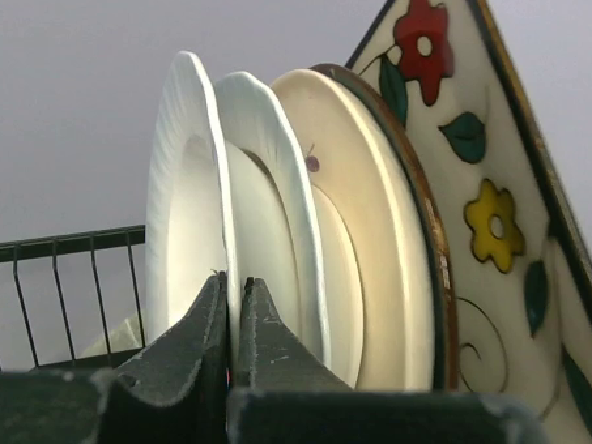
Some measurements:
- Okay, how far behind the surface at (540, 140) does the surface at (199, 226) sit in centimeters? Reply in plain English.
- 8.3 centimetres farther.
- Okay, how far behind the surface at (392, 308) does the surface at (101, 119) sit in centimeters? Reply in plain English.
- 22.7 centimetres farther.
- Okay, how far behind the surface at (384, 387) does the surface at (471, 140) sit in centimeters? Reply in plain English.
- 2.7 centimetres farther.
